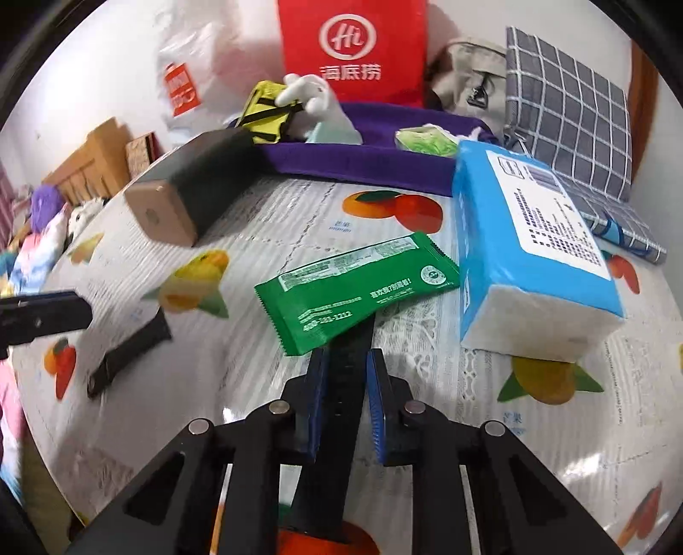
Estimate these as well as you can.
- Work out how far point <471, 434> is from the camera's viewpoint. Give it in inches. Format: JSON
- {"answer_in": 2.7}
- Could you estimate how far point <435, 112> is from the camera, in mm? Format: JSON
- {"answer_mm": 313}
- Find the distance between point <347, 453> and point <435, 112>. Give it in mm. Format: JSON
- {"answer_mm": 422}
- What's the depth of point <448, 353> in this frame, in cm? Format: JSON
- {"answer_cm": 12.8}
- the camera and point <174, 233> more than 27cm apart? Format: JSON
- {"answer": false}
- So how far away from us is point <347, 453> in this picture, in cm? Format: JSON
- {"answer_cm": 9.6}
